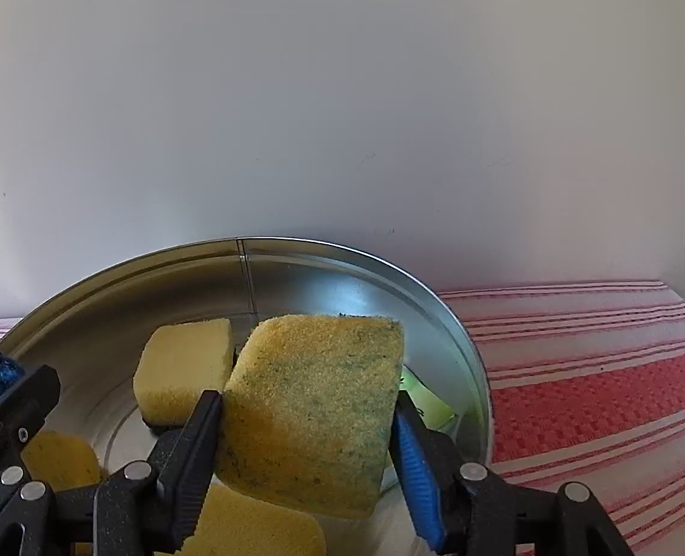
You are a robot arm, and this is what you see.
| depth margin point <373, 161> over point <210, 371> | 8cm |
| depth margin point <512, 153> over point <119, 104> | 4cm |
| camera depth of point <246, 157> | 25cm |
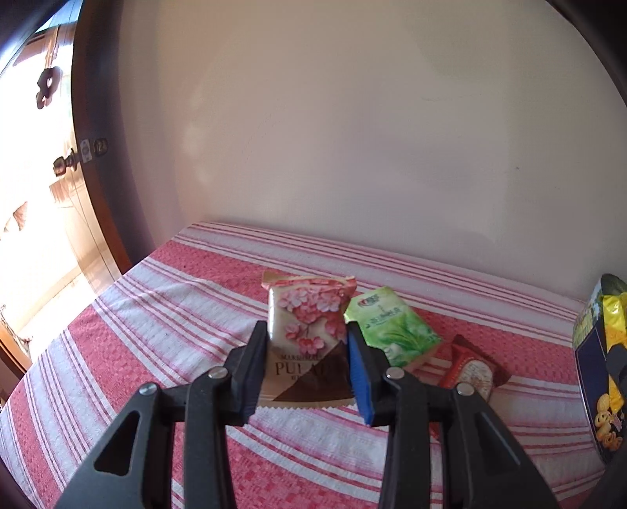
| depth margin point <241, 77> over point <479, 314> | 5cm |
| depth margin point <295, 271> over point <367, 407> | 20cm |
| camera depth of point <348, 412> | 14cm |
